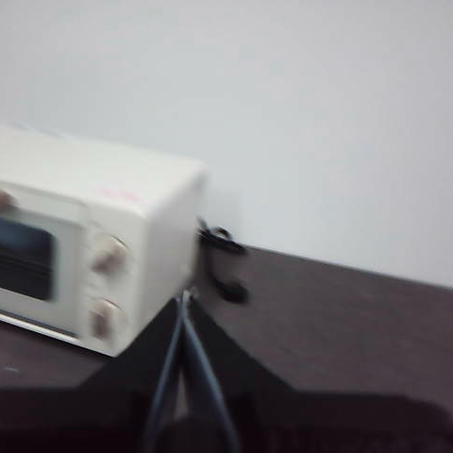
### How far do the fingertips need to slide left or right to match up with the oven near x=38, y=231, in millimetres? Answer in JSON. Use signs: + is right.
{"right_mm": -151}

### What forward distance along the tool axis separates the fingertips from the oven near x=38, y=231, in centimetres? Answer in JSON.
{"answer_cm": 29.2}

